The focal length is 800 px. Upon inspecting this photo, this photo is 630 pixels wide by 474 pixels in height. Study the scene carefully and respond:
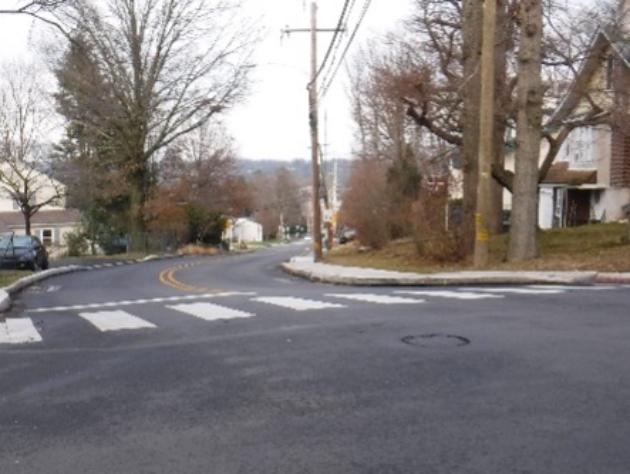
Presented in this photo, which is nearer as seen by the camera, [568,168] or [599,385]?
[599,385]

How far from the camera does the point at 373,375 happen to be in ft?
22.8

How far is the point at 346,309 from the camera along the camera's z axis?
11779mm

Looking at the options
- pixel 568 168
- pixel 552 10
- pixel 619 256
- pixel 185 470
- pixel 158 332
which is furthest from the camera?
pixel 568 168

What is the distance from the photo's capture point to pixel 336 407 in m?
5.92

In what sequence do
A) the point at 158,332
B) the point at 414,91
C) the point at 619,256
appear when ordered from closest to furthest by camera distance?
1. the point at 158,332
2. the point at 619,256
3. the point at 414,91

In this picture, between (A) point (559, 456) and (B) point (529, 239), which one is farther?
(B) point (529, 239)

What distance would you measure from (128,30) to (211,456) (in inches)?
1734

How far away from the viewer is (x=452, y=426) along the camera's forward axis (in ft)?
17.6

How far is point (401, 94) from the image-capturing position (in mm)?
25229

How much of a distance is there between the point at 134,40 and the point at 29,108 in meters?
12.2

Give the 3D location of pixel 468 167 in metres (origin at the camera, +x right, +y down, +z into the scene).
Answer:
(4.54, -2.05, 24.68)

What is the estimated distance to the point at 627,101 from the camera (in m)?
30.6

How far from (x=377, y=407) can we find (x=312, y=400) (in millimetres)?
554

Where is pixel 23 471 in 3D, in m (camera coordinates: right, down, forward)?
(-1.76, 1.42, 4.65)

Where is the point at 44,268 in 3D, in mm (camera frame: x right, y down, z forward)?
(-11585, 1322, 33620)

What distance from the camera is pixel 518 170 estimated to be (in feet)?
66.9

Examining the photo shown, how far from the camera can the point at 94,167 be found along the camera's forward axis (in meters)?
50.8

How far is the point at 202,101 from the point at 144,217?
10819mm

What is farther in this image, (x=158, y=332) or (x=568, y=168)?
(x=568, y=168)

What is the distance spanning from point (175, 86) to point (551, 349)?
41154mm

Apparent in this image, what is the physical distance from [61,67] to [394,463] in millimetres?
47840

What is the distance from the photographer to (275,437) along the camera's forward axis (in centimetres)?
524
